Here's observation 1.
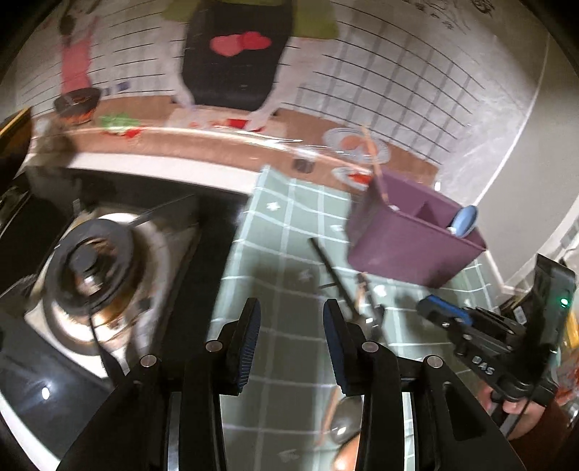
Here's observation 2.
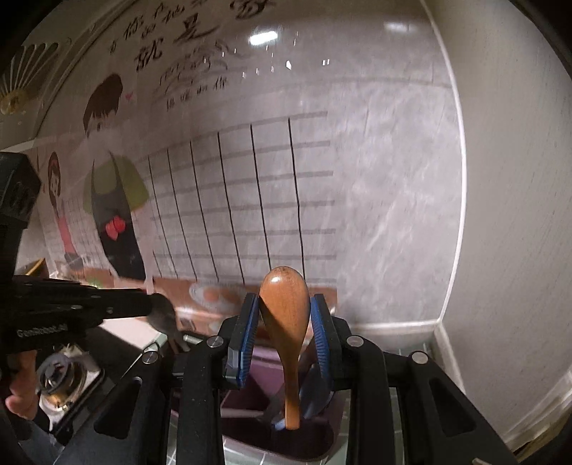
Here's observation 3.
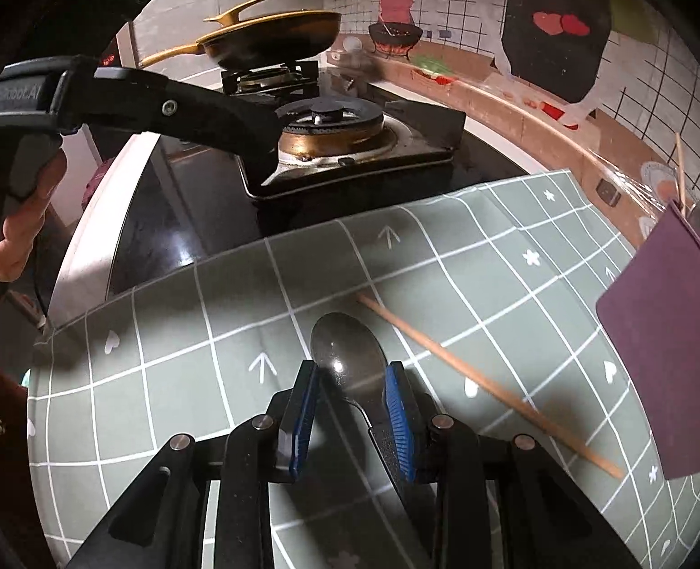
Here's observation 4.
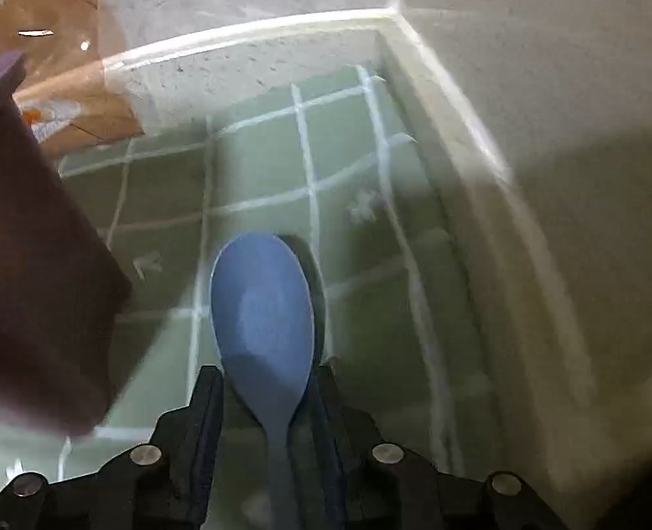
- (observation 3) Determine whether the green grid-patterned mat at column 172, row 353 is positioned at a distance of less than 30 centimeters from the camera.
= Yes
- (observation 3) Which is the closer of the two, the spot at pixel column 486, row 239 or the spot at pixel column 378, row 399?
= spot at pixel column 378, row 399
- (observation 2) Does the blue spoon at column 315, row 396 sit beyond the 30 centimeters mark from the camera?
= No
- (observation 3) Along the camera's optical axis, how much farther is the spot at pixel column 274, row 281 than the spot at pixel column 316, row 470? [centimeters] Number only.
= 5.5
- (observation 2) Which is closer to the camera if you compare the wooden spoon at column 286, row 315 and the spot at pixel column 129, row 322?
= wooden spoon at column 286, row 315
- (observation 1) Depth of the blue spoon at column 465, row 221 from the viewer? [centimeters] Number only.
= 25.2
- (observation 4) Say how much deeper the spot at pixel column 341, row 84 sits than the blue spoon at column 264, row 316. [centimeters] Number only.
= 5.6
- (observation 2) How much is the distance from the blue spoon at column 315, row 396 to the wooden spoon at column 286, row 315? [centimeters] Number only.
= 8.1
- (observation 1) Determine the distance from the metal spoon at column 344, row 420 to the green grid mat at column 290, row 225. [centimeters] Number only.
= 23.7
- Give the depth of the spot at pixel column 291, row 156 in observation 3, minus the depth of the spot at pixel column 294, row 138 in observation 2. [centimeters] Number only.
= 3.8
